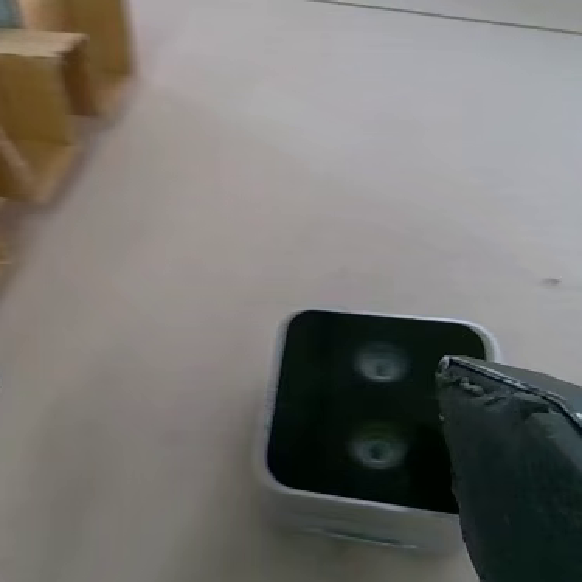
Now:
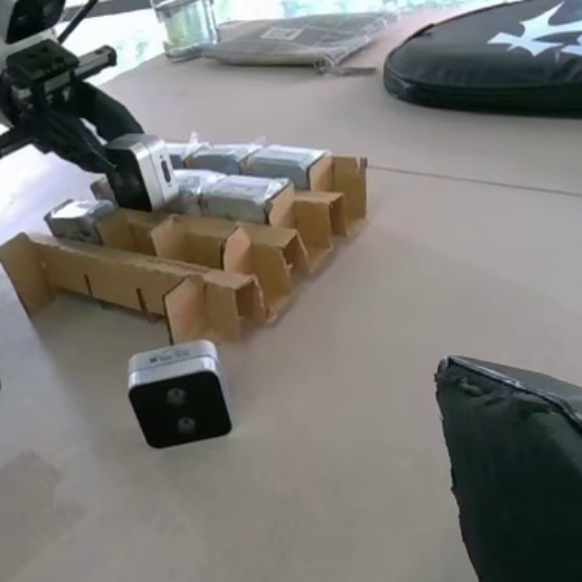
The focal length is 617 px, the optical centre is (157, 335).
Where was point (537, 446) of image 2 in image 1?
on the gripper
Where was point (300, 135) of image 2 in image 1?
out of view
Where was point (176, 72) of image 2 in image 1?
out of view
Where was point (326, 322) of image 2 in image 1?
[78, 315]
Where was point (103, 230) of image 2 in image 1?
out of view
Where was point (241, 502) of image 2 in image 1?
out of view
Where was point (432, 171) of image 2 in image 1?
out of view
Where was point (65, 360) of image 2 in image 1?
out of view
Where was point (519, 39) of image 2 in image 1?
out of view
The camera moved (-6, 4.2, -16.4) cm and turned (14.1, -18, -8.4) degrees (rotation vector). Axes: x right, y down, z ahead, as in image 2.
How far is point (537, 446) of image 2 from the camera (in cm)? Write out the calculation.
In image 1: it moves with the camera, so can't triangulate
Depth ≈ 7.2 cm
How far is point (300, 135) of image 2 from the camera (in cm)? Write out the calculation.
In image 1: out of view, so can't triangulate
Depth ≈ 51.8 cm
